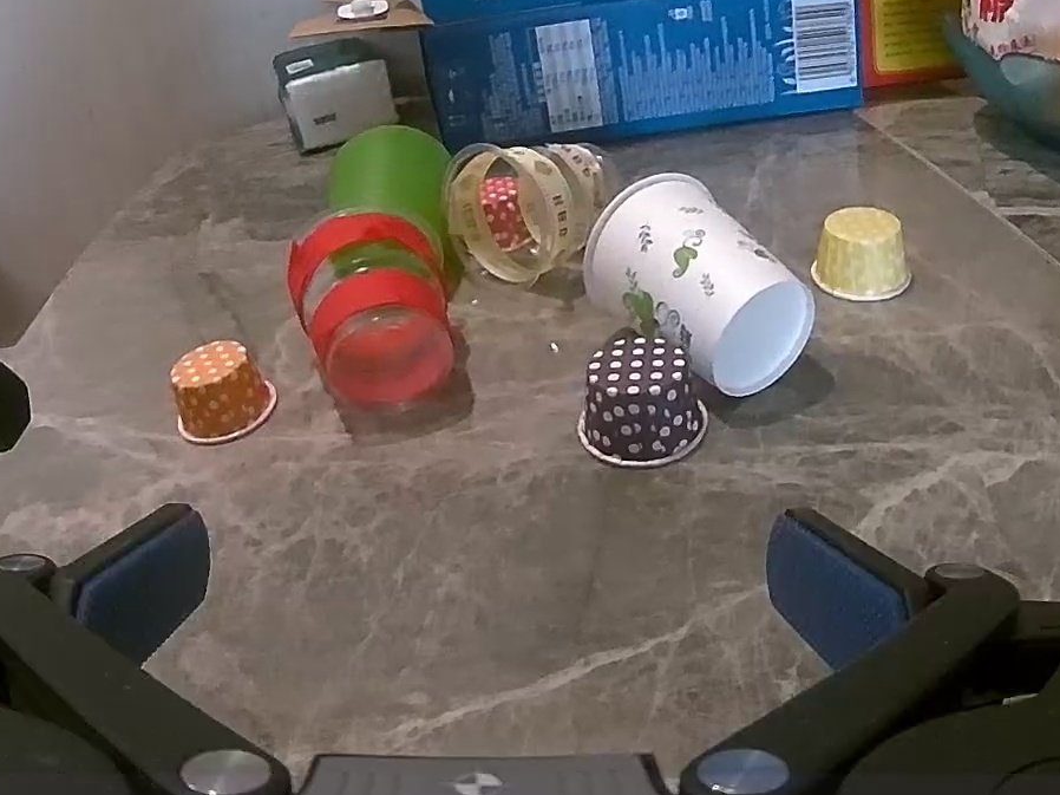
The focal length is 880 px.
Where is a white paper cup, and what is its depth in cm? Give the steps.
Location: (667, 260)
Edge pixels: (604, 213), (802, 349)
Apparent span = sqrt((802 - 604)^2 + (349 - 213)^2) = 240 px
Real span ≈ 9.8 cm
Depth = focal length * real span / apparent span = 880 * 9.8 / 240 = 35.9 cm
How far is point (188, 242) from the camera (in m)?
0.589
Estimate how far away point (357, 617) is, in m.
0.276
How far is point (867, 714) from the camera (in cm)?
6.3
